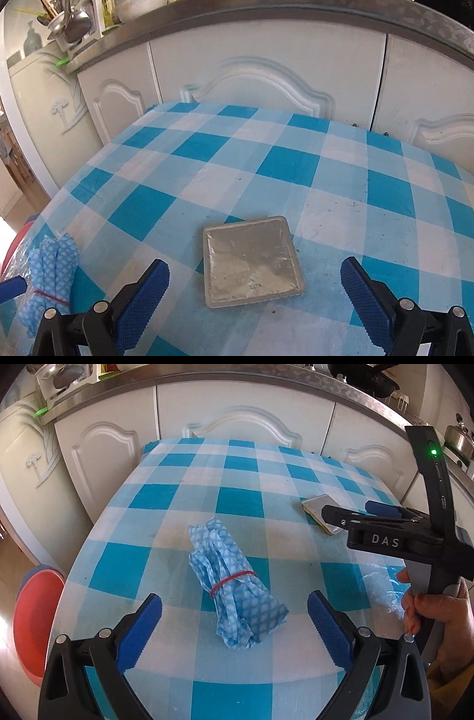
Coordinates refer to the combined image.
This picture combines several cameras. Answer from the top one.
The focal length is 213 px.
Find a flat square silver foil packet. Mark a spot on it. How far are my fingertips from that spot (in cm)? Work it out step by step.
Where the fingertips would meet: at (258, 259), depth: about 12.9 cm
Flat square silver foil packet: at (251, 266), depth: about 13.6 cm
Forward = object depth - fingertip depth = 13.6 - 12.9 = 0.7 cm
Right of the fingertips: about -0.5 cm
Down from the fingertips: about 0.7 cm
Distance = sqrt(forward^2 + right^2 + down^2) = sqrt(0.7^2 + (-0.5)^2 + 0.7^2) = 1.1 cm
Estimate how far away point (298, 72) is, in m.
0.266
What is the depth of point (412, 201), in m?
0.181
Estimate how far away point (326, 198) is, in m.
0.188
